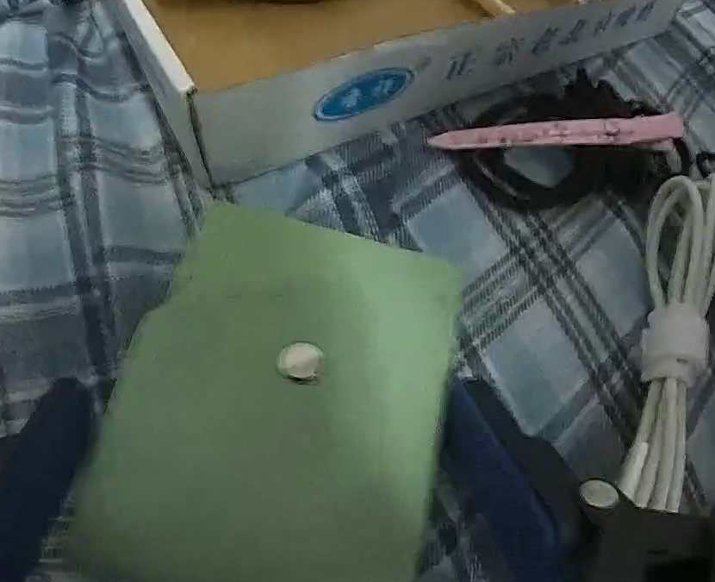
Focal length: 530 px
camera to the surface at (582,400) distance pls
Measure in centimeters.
12.9 cm
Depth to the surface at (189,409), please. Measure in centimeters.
10.5 cm
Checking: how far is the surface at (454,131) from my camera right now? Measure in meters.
0.151 m
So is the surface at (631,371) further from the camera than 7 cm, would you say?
yes
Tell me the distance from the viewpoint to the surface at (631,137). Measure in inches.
5.7 in
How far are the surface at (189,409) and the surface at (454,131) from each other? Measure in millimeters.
106 mm
